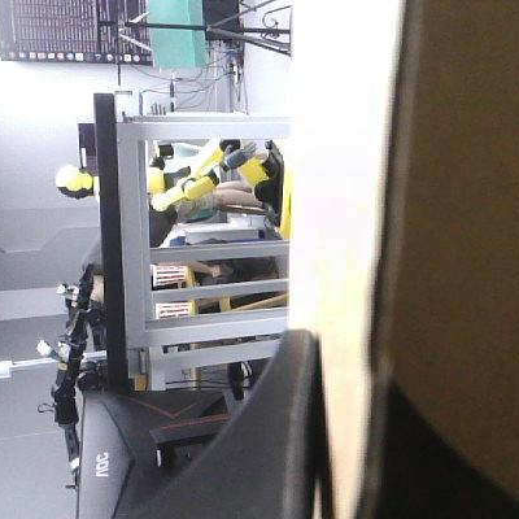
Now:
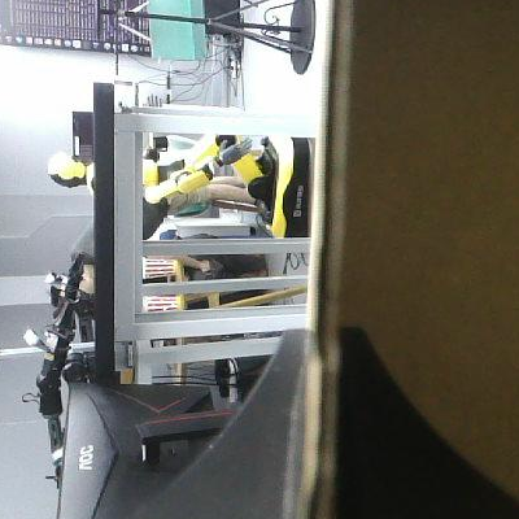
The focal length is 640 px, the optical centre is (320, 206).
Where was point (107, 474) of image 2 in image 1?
[123, 480]
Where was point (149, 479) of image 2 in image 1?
[163, 484]
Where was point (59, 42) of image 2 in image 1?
[61, 55]
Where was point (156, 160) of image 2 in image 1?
[161, 167]
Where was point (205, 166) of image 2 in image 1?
[211, 172]
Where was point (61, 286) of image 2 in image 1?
[72, 296]
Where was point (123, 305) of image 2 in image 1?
[134, 313]
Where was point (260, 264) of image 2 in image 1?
[270, 266]
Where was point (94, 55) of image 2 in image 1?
[96, 67]
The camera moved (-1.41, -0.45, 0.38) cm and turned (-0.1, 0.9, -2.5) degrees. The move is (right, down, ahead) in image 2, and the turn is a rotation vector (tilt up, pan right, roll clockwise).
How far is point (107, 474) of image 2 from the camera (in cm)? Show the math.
Same point in image 1: (123, 480)
Lens distortion: small
With the camera's turn undone = (123, 480) rotated by (0.1, -0.9, 2.5) degrees = (100, 471)
Shift in x = 100 - 107 = -7 px, too small to triangulate
Estimated depth ~ 130.4 cm
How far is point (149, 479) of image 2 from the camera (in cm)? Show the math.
Same point in image 1: (163, 484)
Lens distortion: small
With the camera's turn undone = (163, 484) rotated by (0.1, -0.9, 2.5) degrees = (140, 476)
Shift in x = 140 - 149 = -9 px, too small to triangulate
Estimated depth ~ 130.8 cm
